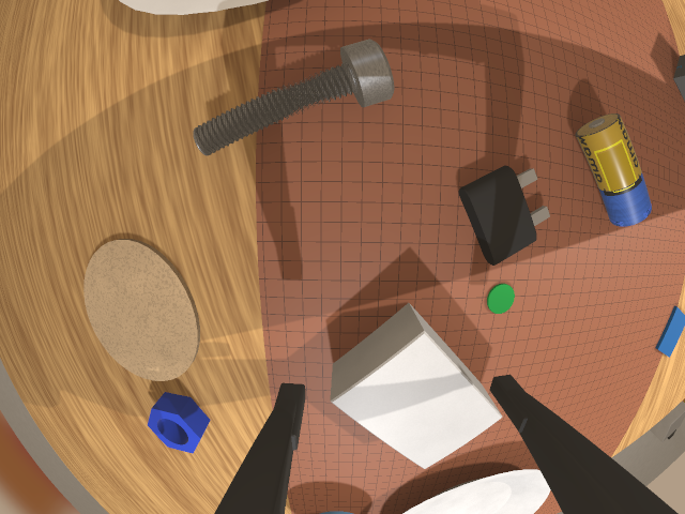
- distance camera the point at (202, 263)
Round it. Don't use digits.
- fifteen centimetres
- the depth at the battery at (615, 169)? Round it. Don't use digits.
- eleven centimetres
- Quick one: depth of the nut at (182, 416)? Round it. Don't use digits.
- sixteen centimetres
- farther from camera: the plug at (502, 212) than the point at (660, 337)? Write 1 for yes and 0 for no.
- 0
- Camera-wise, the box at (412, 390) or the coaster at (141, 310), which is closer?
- the box
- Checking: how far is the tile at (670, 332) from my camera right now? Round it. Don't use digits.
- sixteen centimetres
